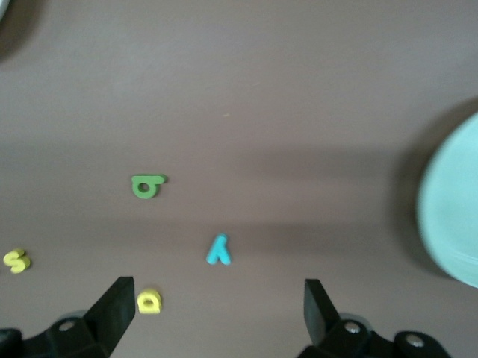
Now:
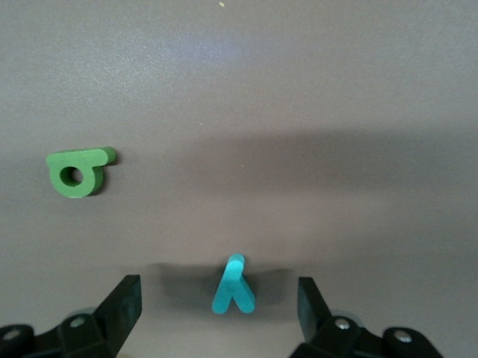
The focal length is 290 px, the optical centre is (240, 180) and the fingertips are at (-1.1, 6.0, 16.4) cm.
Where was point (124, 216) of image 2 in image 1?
[167, 209]
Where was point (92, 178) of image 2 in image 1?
[154, 189]
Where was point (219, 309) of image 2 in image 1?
[211, 261]
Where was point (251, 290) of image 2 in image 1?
[229, 252]
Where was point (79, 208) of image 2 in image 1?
[145, 204]
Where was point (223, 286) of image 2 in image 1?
[214, 249]
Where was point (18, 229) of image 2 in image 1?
[110, 212]
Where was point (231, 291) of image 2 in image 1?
[218, 252]
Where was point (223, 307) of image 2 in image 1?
[213, 261]
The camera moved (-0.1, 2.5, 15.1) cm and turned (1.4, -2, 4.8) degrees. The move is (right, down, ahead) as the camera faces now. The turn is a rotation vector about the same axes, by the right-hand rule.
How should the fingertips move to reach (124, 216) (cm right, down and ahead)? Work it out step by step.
Match in image 1: (167, 209)
Lens distortion: small
Corrected for the turn = (167, 209) rotated by (-1.4, 2, -4.8) degrees = (180, 221)
Shift in x = 180 - 124 = 56 px
Pixels from centre = 180 - 240 = -60 px
Depth = (focal length × move right - pixels from centre × move ahead) / shift = (290 × (-0.1) - (-60) × 15.1) / 56 = (-29 - (-906)) / 56 = 877 / 56 = 15.7 cm
Right of the camera = (x - centre x) × depth / focal length = (124 - 240) × 15.7 / 290 = -6.3 cm
Down from the camera = (y - centre y) × depth / focal length = (216 - 180) × 15.7 / 290 = 1.9 cm
Offset = (right, down, depth) - fingertips = (-6.3, 1.9, 15.7) - (-1.1, 6.0, 16.4) = (-5.2, -4.1, -0.7) cm
Is that point where the fingertips would close? no
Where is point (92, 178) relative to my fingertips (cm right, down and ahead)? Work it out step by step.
Match in image 1: (154, 189)
Lens distortion: small
Corrected for the turn = (154, 189) rotated by (-1.4, 2, -4.8) degrees = (166, 203)
Shift in x = 166 - 92 = 74 px
Pixels from centre = 166 - 240 = -74 px
Depth = (focal length × move right - pixels from centre × move ahead) / shift = (290 × (-0.1) - (-74) × 15.1) / 74 = (-29 - (-1117.4)) / 74 = 1088.4 / 74 = 14.7 cm
Right of the camera = (x - centre x) × depth / focal length = (92 - 240) × 14.7 / 290 = -7.5 cm
Down from the camera = (y - centre y) × depth / focal length = (178 - 180) × 14.7 / 290 = -0.1 cm
Offset = (right, down, depth) - fingertips = (-7.5, -0.1, 14.7) - (-1.1, 6.0, 16.4) = (-6.4, -6.1, -1.7) cm
Is that point where the fingertips would close? no
